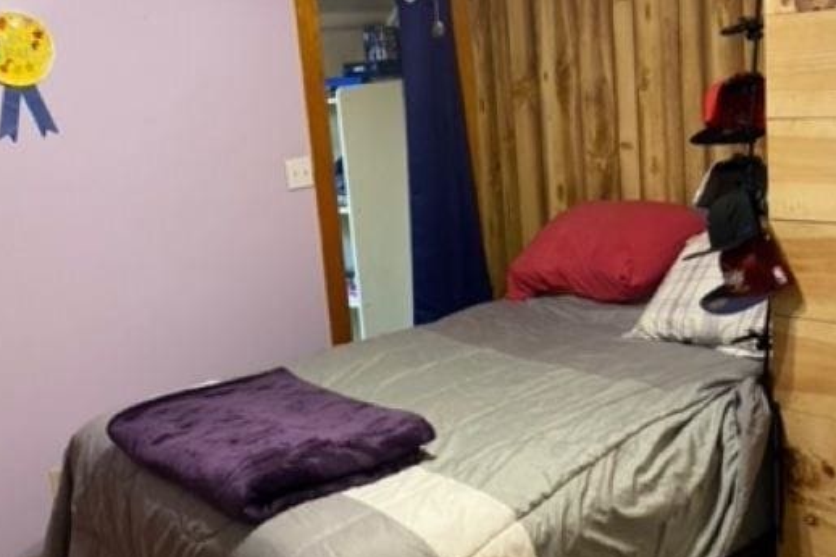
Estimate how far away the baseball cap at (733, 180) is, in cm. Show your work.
Edges: (693, 200), (766, 187)
Physical size ≈ 16.2 cm
Size in the image = √((766 - 693)² + (200 - 187)²) = 74 px
Focal length ≈ 1010 px
Distance = focal length × physical size / size in the image = 1010 × 16.2 / 74 = 221.1 cm
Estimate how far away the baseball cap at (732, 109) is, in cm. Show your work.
Edges: (691, 135), (763, 135)
Physical size ≈ 16.3 cm
Size in the image = 763 - 691 = 72 px
Distance = focal length × physical size / size in the image = 1010 × 16.3 / 72 = 228.7 cm
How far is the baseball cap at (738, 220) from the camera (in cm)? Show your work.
Edges: (734, 189), (734, 249)
Physical size ≈ 12.9 cm
Size in the image = 249 - 189 = 60 px
Distance = focal length × physical size / size in the image = 1010 × 12.9 / 60 = 217.2 cm
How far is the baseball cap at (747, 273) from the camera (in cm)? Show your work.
Edges: (700, 304), (786, 262)
Physical size ≈ 20.5 cm
Size in the image = √((786 - 700)² + (304 - 262)²) = 96 px
Distance = focal length × physical size / size in the image = 1010 × 20.5 / 96 = 215.7 cm
